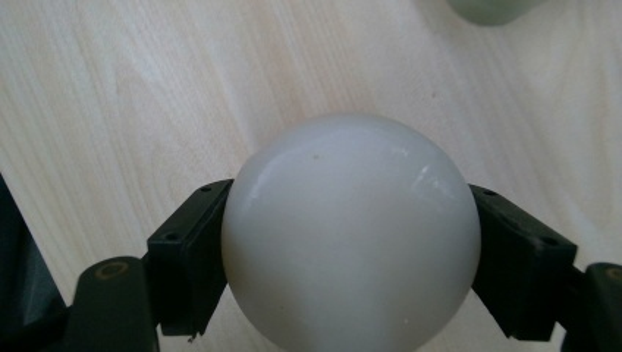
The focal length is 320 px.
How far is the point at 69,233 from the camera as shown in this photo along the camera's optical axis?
143 millimetres

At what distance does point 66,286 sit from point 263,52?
138 millimetres

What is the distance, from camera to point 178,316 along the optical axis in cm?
6.9

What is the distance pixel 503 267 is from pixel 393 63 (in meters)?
0.093

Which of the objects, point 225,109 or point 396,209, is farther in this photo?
point 225,109

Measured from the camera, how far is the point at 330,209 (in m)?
0.070

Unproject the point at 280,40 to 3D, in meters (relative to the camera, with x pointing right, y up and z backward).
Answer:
(-0.012, 0.057, -0.134)

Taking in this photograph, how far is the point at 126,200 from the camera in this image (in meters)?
0.141

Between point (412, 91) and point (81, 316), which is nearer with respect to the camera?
point (81, 316)

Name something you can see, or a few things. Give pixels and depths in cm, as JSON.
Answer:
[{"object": "smooth white ball", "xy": [349, 236], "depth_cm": 7.1}]

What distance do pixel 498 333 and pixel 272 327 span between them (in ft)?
0.404

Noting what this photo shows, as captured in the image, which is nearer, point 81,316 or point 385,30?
point 81,316

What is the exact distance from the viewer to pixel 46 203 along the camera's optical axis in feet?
0.464

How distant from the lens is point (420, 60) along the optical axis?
0.134 m

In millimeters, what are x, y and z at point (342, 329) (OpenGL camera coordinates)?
(7, -36, -73)

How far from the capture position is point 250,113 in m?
0.137

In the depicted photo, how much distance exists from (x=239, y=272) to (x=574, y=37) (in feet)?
0.530

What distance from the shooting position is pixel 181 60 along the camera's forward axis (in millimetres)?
135
